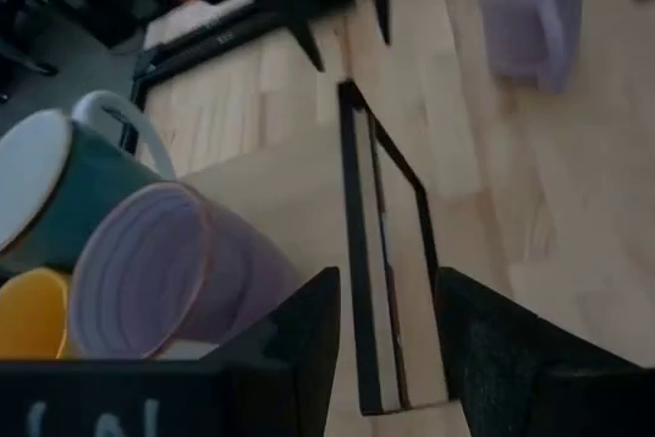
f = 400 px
**Question:** Find a blurry lavender mug. Give the pixel, then the depth in cm. If something is missing from the image, reply skip.
**Answer:** x=529, y=36, 36 cm

